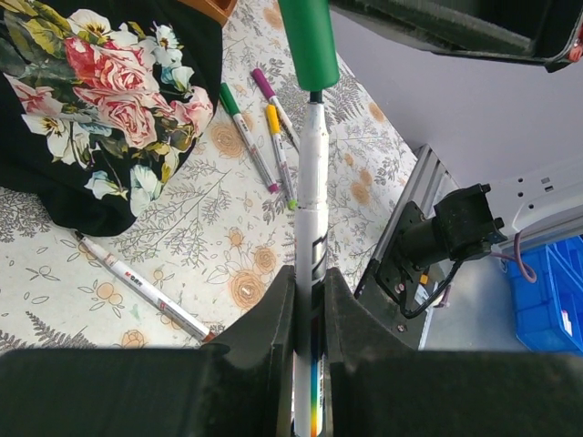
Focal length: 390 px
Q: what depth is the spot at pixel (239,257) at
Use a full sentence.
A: The range from the camera to the spot at pixel (239,257) is 0.393m.
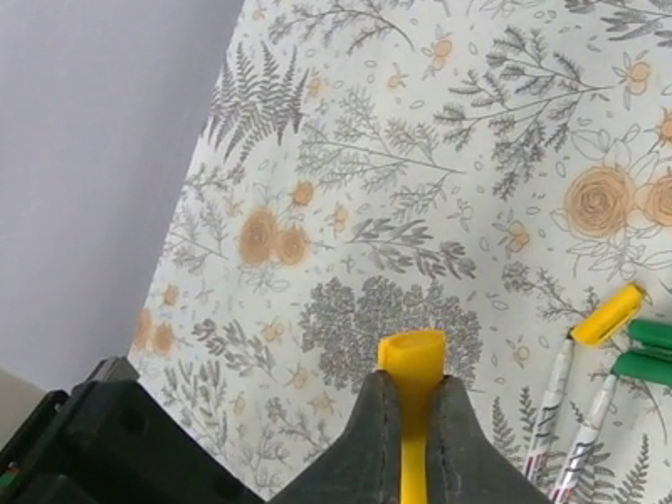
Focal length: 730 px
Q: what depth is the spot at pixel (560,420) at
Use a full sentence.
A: The range from the camera to the spot at pixel (560,420) is 0.377m.
